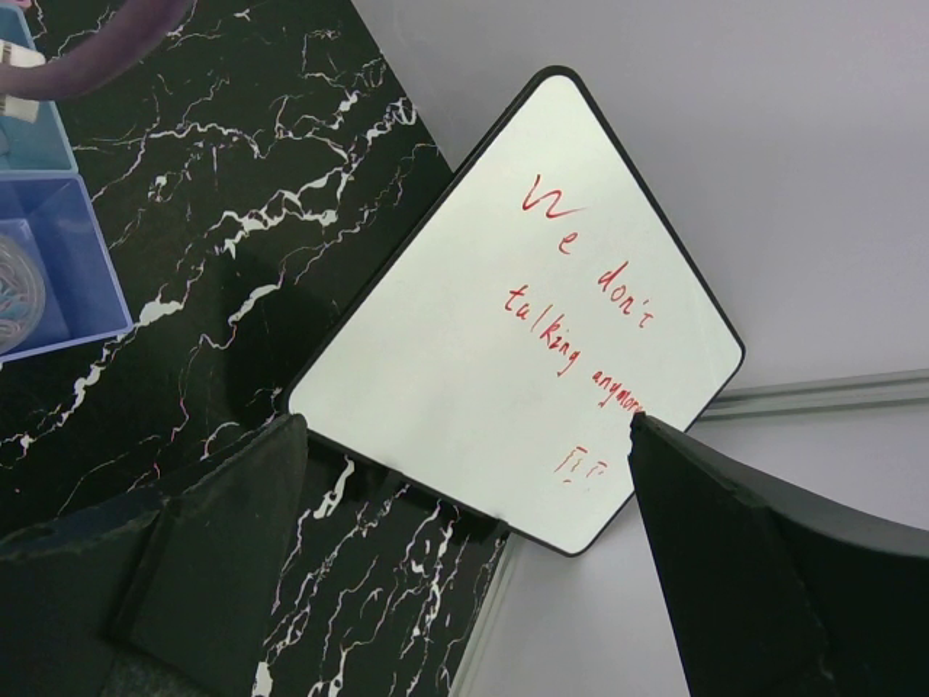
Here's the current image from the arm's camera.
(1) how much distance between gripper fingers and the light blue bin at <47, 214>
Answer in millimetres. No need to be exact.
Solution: approximately 254 mm
